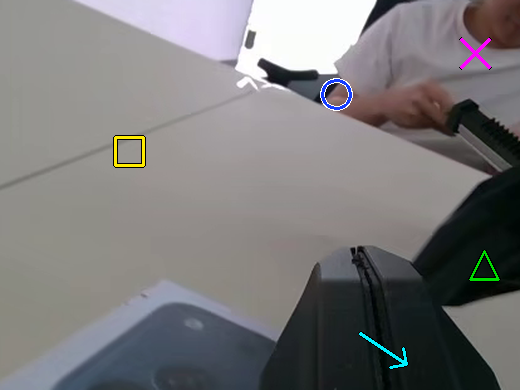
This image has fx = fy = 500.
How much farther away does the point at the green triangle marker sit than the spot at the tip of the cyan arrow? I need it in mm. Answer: 69 mm
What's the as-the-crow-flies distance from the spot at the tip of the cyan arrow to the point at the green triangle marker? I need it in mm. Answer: 82 mm
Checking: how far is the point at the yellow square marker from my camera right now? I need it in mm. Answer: 332 mm
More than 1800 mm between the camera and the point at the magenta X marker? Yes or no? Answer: no
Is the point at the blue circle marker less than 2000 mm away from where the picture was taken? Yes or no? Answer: yes
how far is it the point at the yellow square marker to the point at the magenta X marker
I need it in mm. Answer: 747 mm
